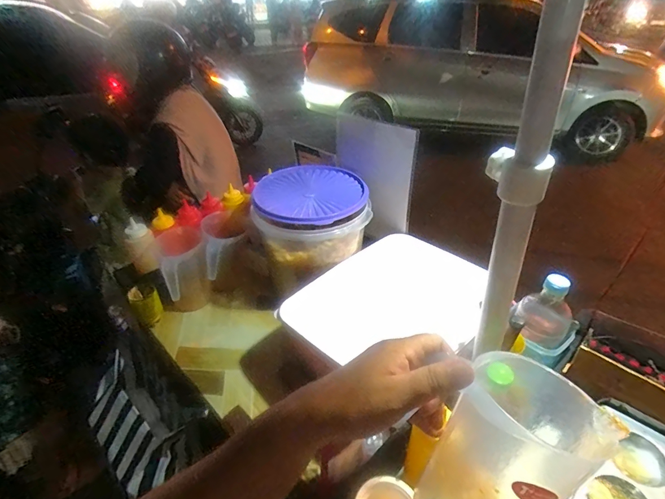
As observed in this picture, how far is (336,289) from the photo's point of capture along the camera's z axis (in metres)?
0.74

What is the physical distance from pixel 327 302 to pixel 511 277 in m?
0.38

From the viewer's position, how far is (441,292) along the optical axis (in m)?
0.78

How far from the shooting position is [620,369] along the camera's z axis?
0.53m

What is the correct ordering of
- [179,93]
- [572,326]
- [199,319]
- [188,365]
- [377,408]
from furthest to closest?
[179,93] > [199,319] > [188,365] > [572,326] > [377,408]

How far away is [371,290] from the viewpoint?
766 millimetres

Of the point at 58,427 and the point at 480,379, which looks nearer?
the point at 480,379

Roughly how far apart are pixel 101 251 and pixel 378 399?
148.8cm

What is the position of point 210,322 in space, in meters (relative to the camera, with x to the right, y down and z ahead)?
(-0.269, 0.160, 0.824)

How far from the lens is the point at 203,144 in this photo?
1.12 meters

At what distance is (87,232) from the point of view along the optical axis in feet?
4.63

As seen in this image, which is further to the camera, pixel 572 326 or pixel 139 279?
pixel 139 279

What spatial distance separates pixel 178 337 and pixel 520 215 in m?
0.70

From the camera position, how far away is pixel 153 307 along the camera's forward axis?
31.94 inches

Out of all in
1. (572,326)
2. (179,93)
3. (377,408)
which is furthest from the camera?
(179,93)

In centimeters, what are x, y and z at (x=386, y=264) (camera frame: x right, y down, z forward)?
(11.5, 3.2, 79.1)

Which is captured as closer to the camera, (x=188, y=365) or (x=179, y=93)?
(x=188, y=365)

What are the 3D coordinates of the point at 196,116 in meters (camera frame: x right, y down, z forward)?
(-0.402, -0.393, 1.108)

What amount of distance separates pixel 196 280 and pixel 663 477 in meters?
0.80

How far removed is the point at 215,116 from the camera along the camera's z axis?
1.11 m

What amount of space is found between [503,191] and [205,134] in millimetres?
966

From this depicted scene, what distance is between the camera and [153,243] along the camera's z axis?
82.9 centimetres

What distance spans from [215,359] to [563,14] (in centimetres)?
73.9
